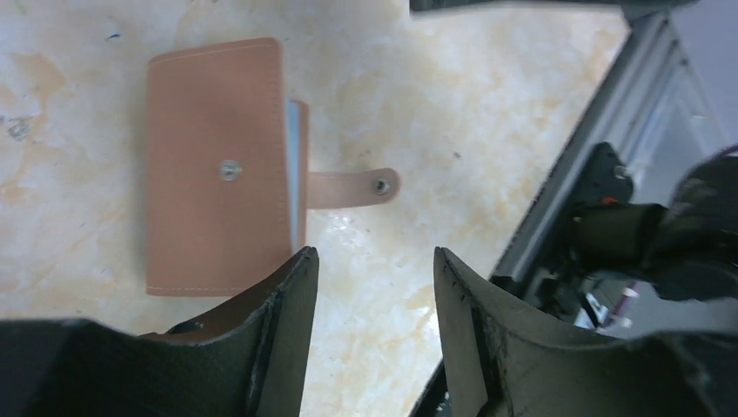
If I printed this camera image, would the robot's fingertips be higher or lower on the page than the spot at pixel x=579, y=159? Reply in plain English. In the camera image, the robot's fingertips appear lower than the spot at pixel x=579, y=159.
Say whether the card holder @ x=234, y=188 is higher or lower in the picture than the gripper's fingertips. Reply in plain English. The card holder @ x=234, y=188 is higher in the picture.
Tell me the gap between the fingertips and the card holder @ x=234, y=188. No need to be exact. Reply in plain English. Around 0.06 metres, I'd say.
